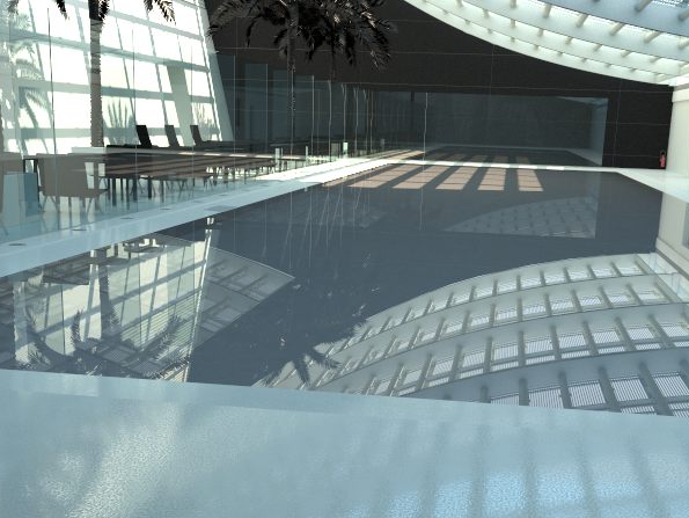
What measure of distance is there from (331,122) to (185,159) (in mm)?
14939

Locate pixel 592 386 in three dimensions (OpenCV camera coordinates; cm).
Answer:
(152, 77, 611)

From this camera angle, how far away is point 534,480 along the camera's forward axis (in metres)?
4.26

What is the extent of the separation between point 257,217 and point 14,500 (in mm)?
12473

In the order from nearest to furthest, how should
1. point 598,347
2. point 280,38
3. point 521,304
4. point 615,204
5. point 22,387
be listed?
1. point 22,387
2. point 598,347
3. point 521,304
4. point 615,204
5. point 280,38

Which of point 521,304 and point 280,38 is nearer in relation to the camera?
point 521,304

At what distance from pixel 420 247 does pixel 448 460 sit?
8548 millimetres

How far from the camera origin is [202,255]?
1152 cm

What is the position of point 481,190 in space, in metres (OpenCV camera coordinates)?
(3.31, -1.62, 24.87)

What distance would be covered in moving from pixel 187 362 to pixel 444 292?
363cm

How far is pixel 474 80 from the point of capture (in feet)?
139

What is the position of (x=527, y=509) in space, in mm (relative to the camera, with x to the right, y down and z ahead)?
(730, 991, 3920)

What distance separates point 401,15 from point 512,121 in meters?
6.29

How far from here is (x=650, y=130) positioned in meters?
41.5

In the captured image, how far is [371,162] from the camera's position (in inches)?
1532

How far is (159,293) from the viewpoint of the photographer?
8.93 m

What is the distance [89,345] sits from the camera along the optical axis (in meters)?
6.80

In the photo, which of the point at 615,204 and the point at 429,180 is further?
the point at 429,180

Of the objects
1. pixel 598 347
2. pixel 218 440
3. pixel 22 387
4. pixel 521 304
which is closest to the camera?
pixel 218 440

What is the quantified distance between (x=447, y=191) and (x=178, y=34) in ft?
61.9

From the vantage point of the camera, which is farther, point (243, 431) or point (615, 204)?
point (615, 204)

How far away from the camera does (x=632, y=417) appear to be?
5.42 metres

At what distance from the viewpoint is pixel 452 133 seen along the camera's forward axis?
41.5 metres
